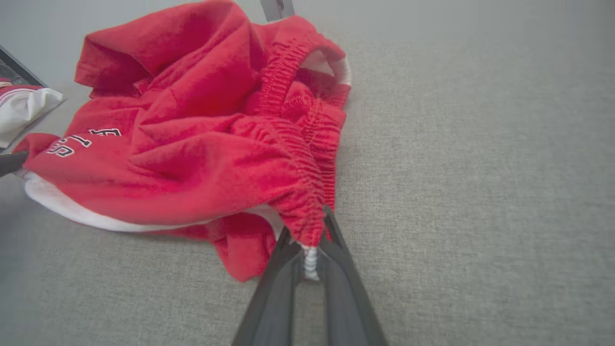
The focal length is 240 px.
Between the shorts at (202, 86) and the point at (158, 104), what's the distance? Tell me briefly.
Straight line: 0.025 m.

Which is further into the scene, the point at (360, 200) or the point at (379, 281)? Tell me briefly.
It would be the point at (360, 200).

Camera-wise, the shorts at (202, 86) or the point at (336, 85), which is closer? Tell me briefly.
The shorts at (202, 86) is nearer.

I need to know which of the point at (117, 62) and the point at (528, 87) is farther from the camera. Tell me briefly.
My answer is the point at (117, 62).

